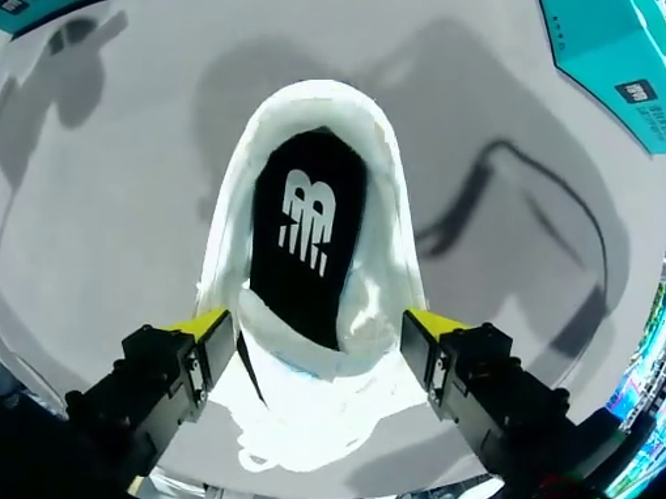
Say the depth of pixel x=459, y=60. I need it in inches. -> 6.9
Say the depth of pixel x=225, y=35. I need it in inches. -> 6.2
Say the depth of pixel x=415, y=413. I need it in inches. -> 9.7
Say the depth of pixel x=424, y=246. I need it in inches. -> 8.1
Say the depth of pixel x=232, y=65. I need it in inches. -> 6.5
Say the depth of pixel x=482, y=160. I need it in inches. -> 7.7
